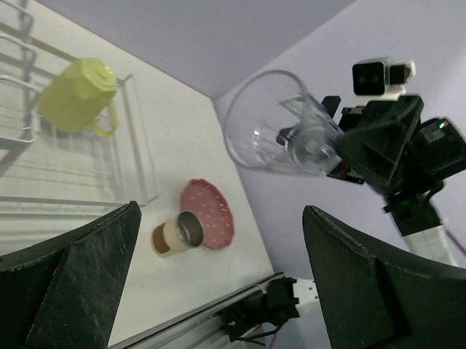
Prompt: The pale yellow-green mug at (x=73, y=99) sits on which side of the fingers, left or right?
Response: Confirmed: left.

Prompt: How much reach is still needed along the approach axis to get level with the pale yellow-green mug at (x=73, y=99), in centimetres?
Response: Roughly 27.2cm.

